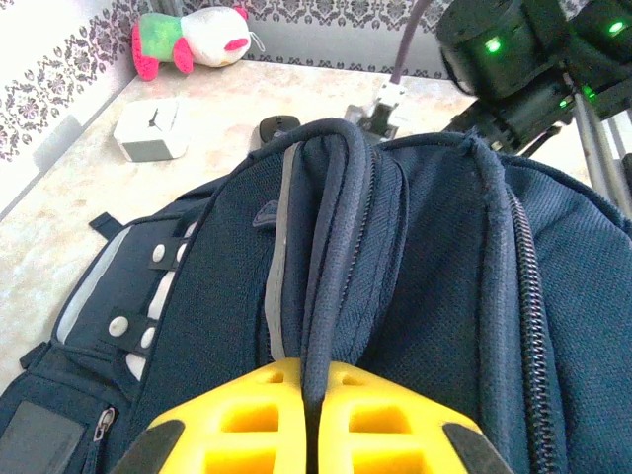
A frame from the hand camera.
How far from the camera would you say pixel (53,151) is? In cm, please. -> 55 centimeters
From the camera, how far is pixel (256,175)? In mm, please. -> 162 millimeters
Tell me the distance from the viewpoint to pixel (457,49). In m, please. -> 0.26 meters
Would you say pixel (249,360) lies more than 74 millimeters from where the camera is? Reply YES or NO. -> YES
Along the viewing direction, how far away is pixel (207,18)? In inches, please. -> 25 inches
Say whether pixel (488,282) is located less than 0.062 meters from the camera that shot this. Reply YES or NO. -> NO
